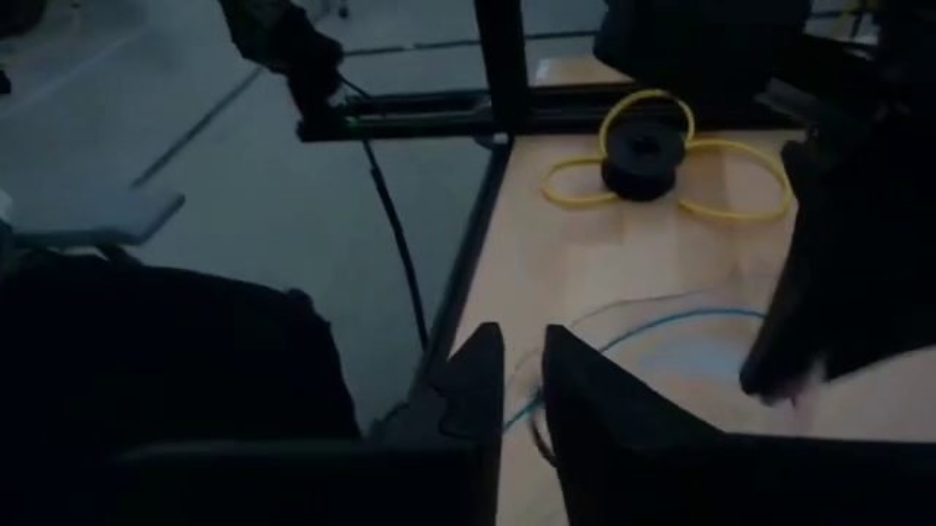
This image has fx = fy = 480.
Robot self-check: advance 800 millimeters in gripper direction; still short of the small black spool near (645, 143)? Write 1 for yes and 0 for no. 0
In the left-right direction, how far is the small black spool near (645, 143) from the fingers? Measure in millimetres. 143 to the right
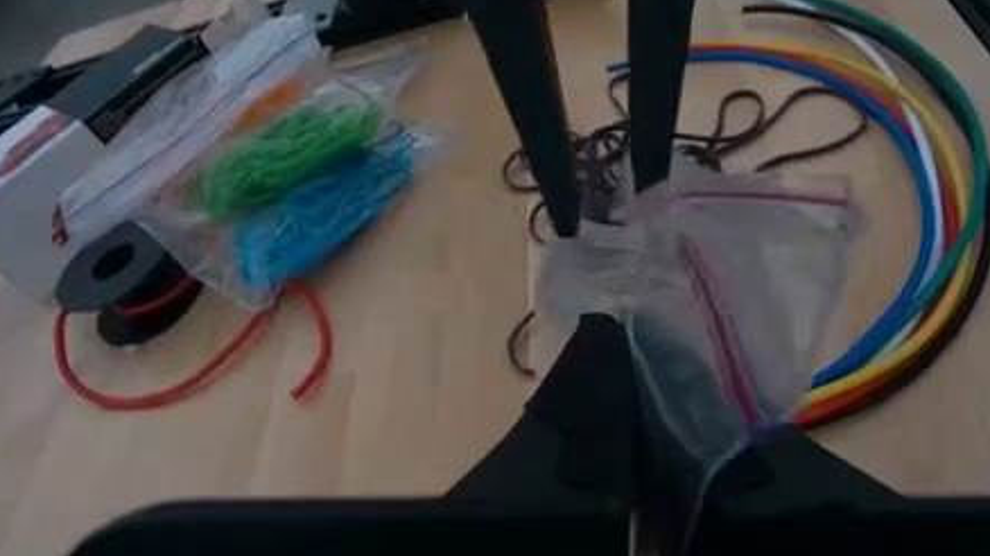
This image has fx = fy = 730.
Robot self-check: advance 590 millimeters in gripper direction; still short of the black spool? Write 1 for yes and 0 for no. 0
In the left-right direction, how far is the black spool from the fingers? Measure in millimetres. 248 to the left
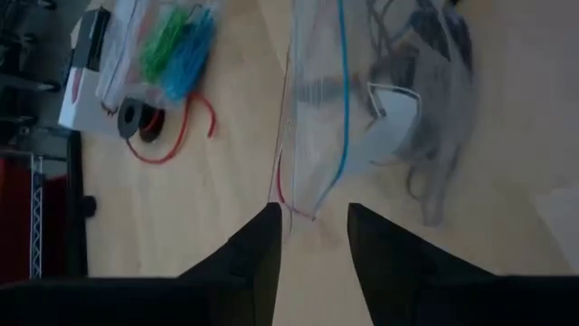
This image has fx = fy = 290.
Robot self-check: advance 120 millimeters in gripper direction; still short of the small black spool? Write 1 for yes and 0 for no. 1
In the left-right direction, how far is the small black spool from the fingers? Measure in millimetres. 221 to the left
